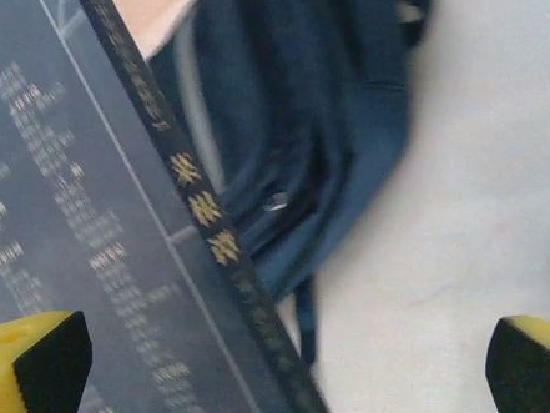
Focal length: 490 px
Image-space vertical direction of the student bag at <297, 111> relative to the book at <48, 236>: up or down? Answer: up
Along the image's horizontal axis, which side of the book at <48, 236> do the jaws fall on? Answer: right
With respect to the book at <48, 236>, where is the student bag at <297, 111> in depth from the camera: farther or closer? Answer: farther
